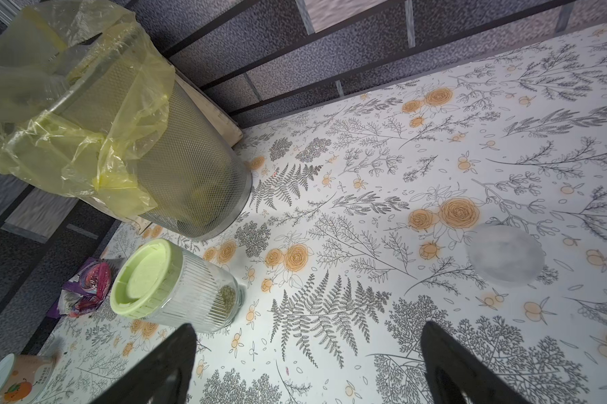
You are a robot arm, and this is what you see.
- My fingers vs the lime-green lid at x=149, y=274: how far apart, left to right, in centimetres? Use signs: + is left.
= 17.4
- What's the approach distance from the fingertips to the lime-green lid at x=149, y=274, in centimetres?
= 12.9
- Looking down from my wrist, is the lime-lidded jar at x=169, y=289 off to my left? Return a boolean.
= true
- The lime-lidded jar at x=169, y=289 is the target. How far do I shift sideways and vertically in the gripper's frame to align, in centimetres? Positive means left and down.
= [14.2, 9.0]
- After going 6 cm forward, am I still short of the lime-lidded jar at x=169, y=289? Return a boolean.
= true
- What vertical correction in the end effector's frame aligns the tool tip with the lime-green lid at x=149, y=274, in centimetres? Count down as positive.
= 8.8
